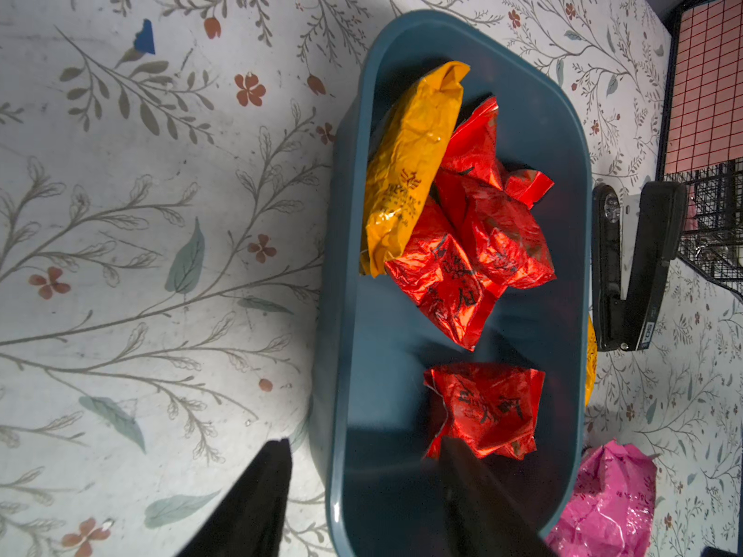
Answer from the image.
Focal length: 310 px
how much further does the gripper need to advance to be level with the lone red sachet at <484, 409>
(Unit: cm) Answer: 7.2
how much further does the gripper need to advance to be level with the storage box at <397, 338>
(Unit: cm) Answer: 10.3
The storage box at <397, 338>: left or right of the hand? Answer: right
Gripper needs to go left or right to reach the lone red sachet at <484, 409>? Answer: right
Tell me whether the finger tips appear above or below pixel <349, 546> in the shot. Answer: above
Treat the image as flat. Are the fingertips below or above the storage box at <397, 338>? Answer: below
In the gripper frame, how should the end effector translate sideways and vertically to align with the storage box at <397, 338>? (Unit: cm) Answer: right by 2.4; down by 3.7
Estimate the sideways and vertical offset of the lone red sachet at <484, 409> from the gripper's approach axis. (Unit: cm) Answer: right by 7.5; down by 6.3
